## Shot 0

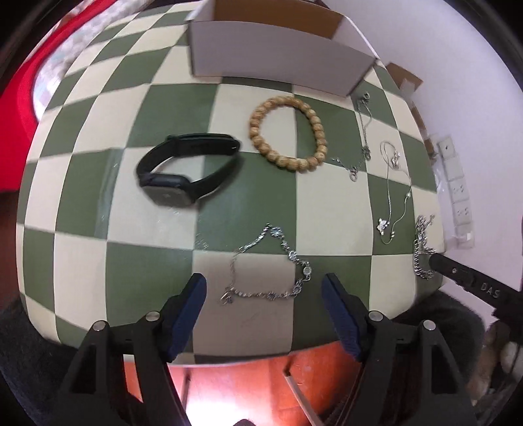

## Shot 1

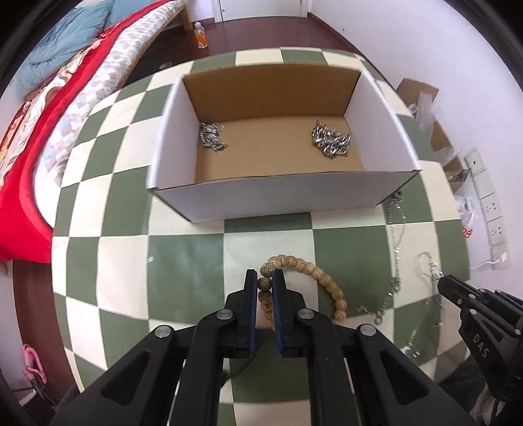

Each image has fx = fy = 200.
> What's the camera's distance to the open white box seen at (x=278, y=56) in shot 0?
About 138 millimeters
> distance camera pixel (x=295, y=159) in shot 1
About 184 millimeters
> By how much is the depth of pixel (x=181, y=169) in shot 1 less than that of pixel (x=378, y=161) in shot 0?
34 millimeters
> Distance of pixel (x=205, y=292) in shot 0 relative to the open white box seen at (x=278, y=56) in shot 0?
About 201 millimeters
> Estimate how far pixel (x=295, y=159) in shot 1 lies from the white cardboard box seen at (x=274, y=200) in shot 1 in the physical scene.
About 69 millimeters
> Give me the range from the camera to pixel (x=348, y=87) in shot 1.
About 158 millimeters
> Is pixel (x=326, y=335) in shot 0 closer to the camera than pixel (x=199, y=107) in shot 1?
Yep
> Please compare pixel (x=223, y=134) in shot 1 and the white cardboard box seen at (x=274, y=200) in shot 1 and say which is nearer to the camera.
The white cardboard box seen at (x=274, y=200) in shot 1
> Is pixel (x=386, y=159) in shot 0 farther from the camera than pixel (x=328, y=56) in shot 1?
Nope
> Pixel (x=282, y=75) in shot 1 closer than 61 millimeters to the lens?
Nope
